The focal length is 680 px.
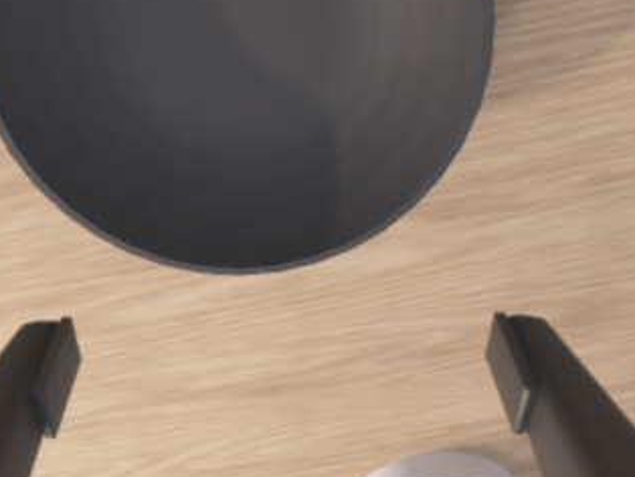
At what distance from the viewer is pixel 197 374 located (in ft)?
0.989

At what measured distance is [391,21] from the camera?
0.211 metres

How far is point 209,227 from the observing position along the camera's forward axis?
23.2cm

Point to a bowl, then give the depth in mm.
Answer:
(229,15), 210 mm

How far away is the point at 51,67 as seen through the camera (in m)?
0.202

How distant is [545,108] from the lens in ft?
0.794

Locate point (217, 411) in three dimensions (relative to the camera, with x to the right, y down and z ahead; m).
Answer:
(-0.047, 0.080, 0.315)

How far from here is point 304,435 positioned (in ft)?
1.079

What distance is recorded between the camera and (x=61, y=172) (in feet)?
0.687

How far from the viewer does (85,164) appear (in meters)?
0.216
